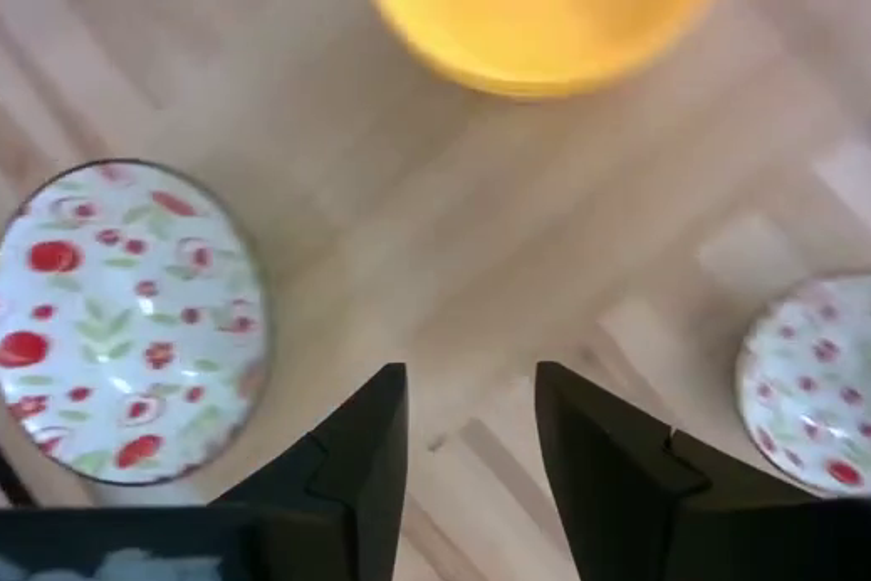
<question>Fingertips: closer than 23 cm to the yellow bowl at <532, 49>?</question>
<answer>Yes</answer>
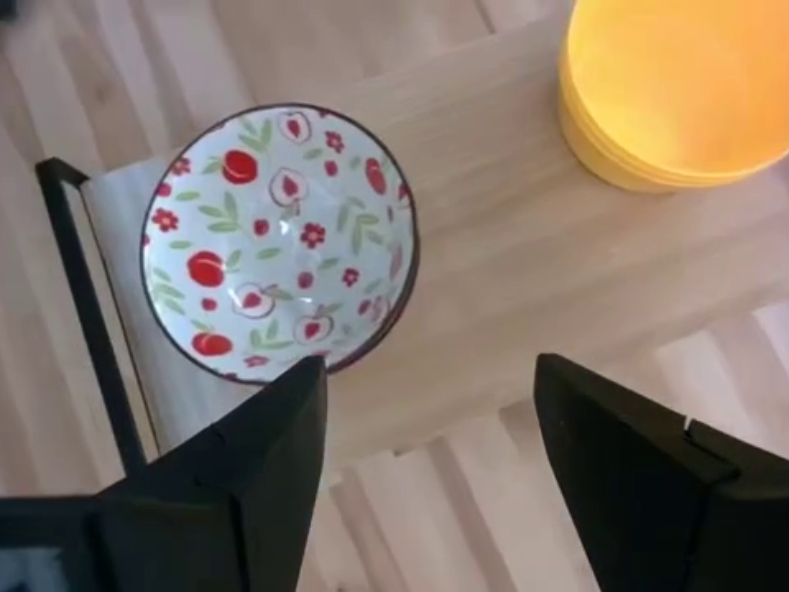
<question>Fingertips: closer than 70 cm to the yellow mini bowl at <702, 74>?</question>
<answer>Yes</answer>
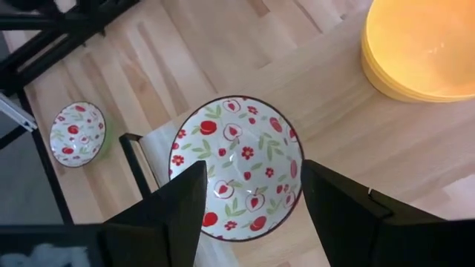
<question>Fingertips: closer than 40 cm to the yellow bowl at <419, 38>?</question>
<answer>Yes</answer>
